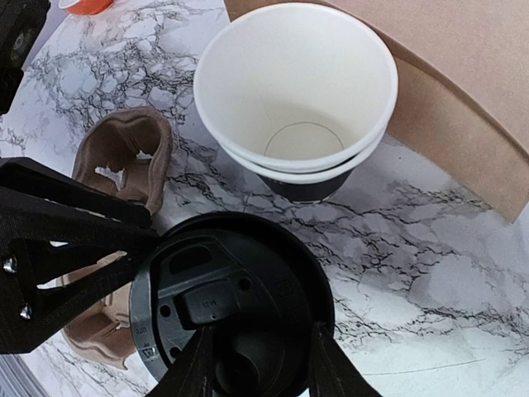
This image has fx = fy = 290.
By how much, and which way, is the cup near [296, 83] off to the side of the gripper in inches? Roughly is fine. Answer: 1 inch right
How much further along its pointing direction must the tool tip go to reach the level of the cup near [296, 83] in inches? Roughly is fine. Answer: 5 inches
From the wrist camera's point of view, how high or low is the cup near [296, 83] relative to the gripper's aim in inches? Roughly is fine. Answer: 3 inches up
